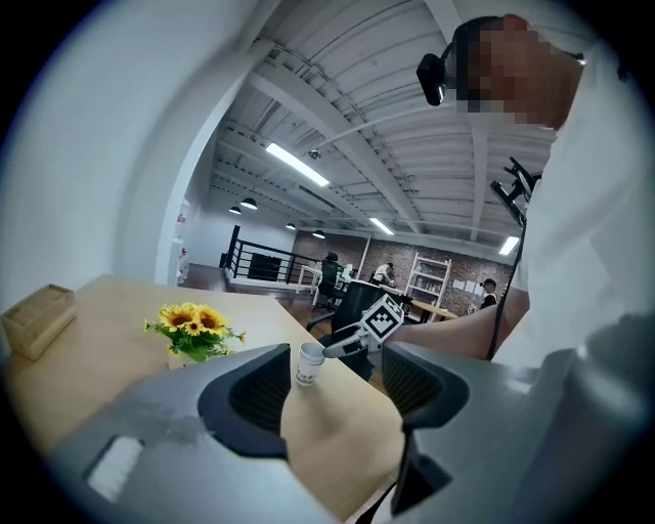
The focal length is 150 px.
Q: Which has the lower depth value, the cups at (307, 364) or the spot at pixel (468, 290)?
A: The cups at (307, 364)
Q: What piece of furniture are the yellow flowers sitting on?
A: A light wooden table
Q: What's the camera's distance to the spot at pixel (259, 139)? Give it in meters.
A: 2.05 m
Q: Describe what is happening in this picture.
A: Seen from a gripper's camera, a person in a white top and head-mounted gear reaches over a table with a device bearing a black-and-white marker, in a large room with a white beamed ceiling.
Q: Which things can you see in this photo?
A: A table, yellow flowers, a cup, a wooden box, a person with head-mounted gear, a marker-covered device, office chairs, white shelves, ceiling lights and people in the background.
